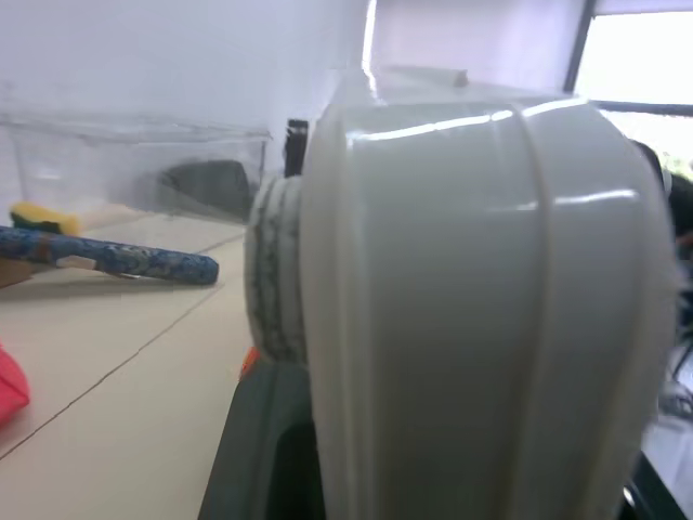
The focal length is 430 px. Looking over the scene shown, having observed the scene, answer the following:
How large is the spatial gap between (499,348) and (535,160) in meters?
0.024

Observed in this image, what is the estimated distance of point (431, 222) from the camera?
0.050 metres

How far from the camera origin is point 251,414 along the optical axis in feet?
0.204

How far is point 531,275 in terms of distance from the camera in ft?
0.159

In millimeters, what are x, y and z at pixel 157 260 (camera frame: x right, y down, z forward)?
(-180, -1, 405)

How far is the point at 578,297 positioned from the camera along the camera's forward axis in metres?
0.049

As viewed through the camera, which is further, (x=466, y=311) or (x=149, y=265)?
(x=149, y=265)

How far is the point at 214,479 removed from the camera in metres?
0.058

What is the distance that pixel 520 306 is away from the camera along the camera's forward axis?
0.158 feet

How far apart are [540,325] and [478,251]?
11mm

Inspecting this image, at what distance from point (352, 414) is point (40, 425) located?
28.8 centimetres

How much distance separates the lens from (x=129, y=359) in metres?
0.326

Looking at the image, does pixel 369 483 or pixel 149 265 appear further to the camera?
pixel 149 265

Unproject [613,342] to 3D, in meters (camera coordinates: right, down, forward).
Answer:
(0.031, 0.009, 0.049)

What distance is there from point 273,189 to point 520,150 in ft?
0.109

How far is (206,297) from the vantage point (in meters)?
0.435

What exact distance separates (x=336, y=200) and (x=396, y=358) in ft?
0.064

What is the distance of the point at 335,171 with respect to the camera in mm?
53

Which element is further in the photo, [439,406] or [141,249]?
[141,249]

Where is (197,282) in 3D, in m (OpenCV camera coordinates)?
(-0.154, 0.021, 0.442)

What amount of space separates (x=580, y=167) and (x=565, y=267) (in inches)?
0.57
